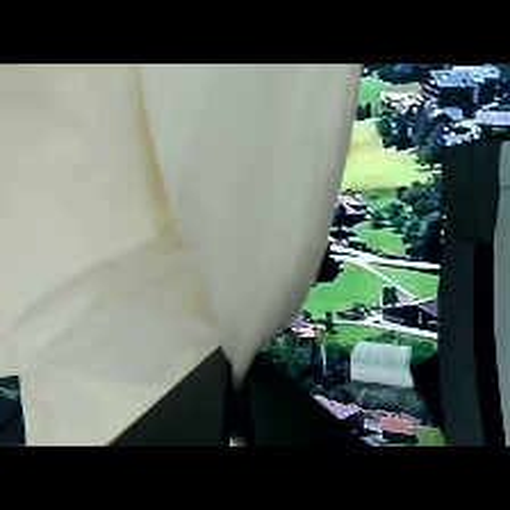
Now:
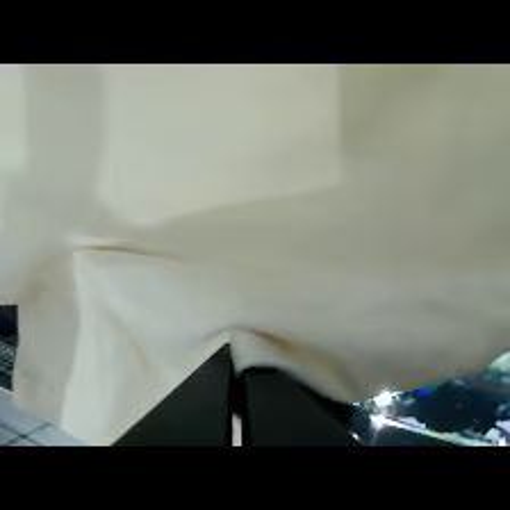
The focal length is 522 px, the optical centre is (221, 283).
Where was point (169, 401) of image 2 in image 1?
on the gripper
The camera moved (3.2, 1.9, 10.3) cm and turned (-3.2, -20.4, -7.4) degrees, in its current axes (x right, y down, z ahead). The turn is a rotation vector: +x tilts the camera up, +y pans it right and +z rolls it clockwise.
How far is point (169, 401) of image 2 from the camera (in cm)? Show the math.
Same point in image 1: it moves with the camera, so can't triangulate
Depth ~ 12.4 cm
